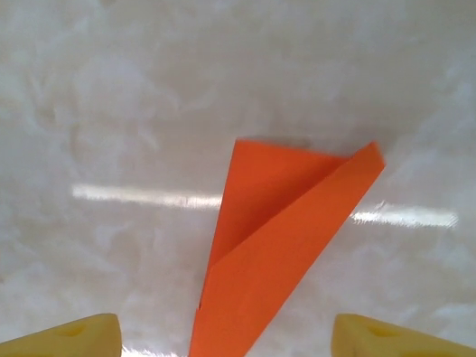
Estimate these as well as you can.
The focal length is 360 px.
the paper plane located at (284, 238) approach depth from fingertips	9 cm
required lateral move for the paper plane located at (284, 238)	right
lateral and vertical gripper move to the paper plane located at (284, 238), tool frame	3 cm right, 3 cm down
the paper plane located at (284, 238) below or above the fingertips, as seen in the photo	above
